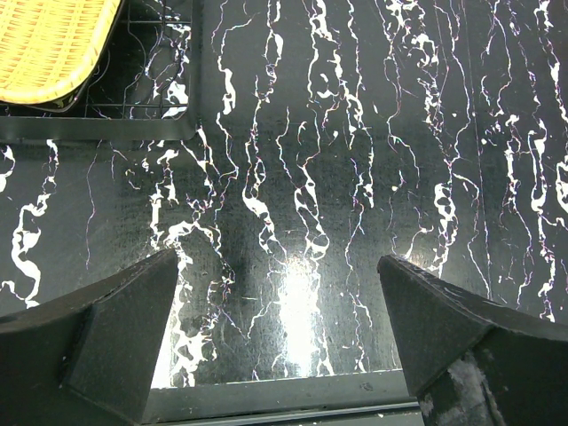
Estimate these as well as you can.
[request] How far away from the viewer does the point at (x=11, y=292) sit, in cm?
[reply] The camera is 31 centimeters from the point at (x=11, y=292).
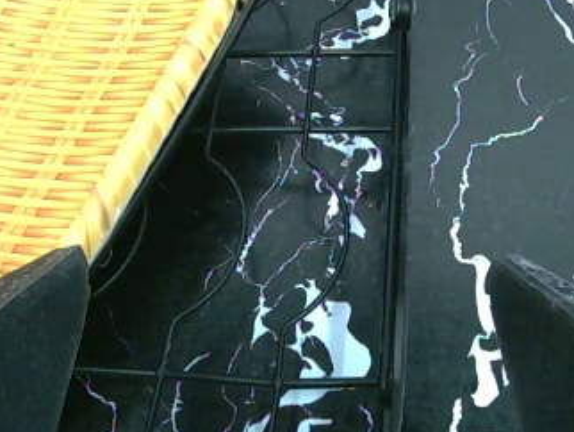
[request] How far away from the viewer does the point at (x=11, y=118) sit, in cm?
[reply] The camera is 22 centimeters from the point at (x=11, y=118).
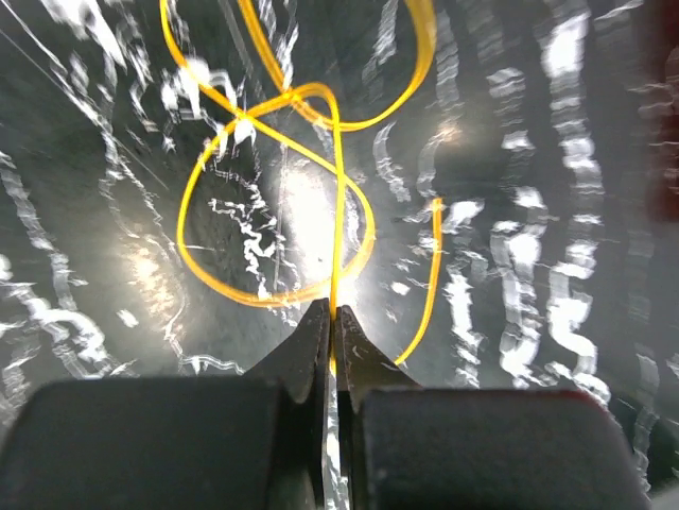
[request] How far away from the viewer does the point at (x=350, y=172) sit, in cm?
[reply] The camera is 21 centimeters from the point at (x=350, y=172).
